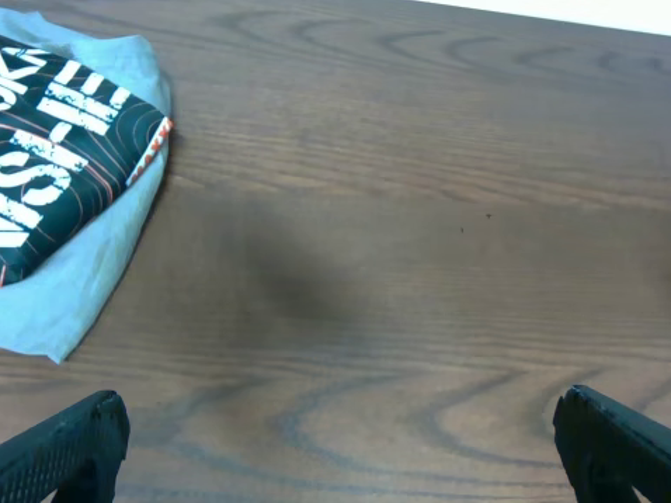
How far past the fingertips, in the pointing direction, is the jersey fabric at pixel (25, 139)? Approx. 26.3 cm
Sideways, where's the jersey fabric at pixel (25, 139) compared to the fingertips? 23.3 cm to the left
